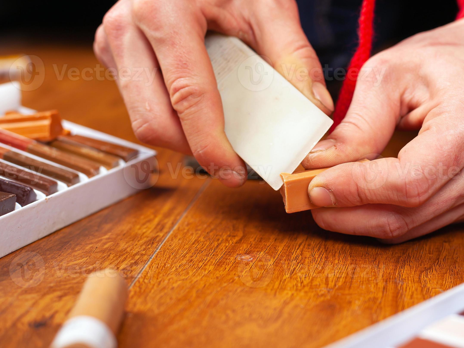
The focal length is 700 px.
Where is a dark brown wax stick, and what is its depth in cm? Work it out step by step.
Location: (101, 146)
Edges: (58, 136), (137, 154)
Size in pixels = √((137 - 58)² + (154 - 136)²) = 81 px
Real size ≈ 3.9 cm
Depth = focal length × real size / size in pixels = 700 × 3.9 / 81 = 33.7 cm
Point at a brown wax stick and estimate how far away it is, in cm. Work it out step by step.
Location: (299, 189)
Edges: (284, 204), (366, 159)
Size in pixels = √((366 - 284)² + (204 - 159)²) = 94 px
Real size ≈ 3.7 cm
Depth = focal length × real size / size in pixels = 700 × 3.7 / 94 = 27.6 cm
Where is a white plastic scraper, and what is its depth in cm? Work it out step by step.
Location: (264, 111)
Edges: (216, 33), (298, 165)
Size in pixels = √((298 - 216)² + (165 - 33)²) = 155 px
Real size ≈ 6.5 cm
Depth = focal length × real size / size in pixels = 700 × 6.5 / 155 = 29.4 cm
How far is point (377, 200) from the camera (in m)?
0.275
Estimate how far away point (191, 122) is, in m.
0.301
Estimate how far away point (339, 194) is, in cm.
27.5
